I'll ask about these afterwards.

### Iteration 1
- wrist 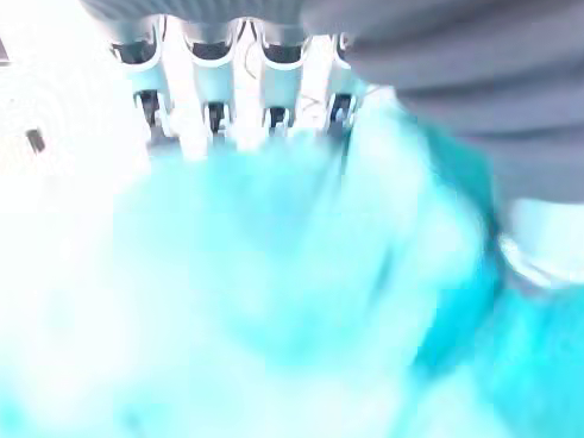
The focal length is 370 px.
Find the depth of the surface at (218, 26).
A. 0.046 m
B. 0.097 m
B. 0.097 m


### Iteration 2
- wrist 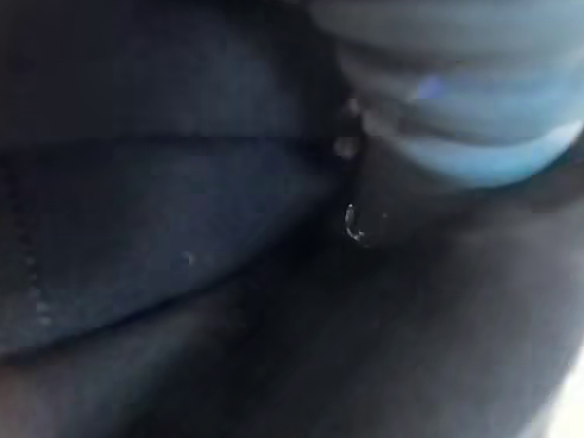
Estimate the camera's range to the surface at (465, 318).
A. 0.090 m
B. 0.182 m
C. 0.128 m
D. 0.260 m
A. 0.090 m

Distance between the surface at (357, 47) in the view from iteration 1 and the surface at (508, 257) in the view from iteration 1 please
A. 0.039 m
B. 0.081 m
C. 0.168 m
B. 0.081 m


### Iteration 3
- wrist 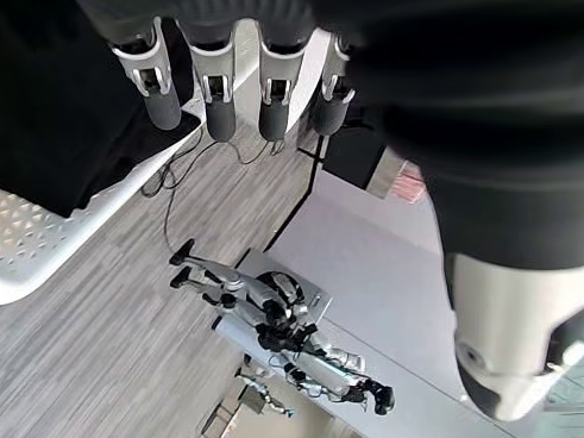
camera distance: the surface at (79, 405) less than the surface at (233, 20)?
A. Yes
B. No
B. No

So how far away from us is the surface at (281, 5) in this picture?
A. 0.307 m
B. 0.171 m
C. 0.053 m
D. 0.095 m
D. 0.095 m

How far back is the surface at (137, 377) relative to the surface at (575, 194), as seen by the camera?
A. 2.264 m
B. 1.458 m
B. 1.458 m

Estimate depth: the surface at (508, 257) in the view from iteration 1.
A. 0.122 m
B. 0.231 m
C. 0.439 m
A. 0.122 m

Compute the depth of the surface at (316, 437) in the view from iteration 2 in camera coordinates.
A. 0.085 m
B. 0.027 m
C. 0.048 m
A. 0.085 m

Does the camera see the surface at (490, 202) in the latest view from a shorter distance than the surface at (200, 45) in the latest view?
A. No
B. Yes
B. Yes

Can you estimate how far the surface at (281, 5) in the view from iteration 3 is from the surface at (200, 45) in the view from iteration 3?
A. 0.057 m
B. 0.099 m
A. 0.057 m

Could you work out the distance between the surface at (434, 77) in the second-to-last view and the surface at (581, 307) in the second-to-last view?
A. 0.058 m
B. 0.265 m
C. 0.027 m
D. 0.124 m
A. 0.058 m

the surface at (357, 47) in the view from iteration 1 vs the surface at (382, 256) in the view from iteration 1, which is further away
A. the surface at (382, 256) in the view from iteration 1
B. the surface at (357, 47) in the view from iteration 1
A. the surface at (382, 256) in the view from iteration 1

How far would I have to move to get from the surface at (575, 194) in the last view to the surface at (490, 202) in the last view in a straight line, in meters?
0.017 m

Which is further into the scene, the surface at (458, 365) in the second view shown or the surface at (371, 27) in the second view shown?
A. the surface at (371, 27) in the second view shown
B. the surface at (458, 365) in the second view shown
B. the surface at (458, 365) in the second view shown

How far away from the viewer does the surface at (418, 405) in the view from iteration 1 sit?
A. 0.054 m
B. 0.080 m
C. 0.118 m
C. 0.118 m

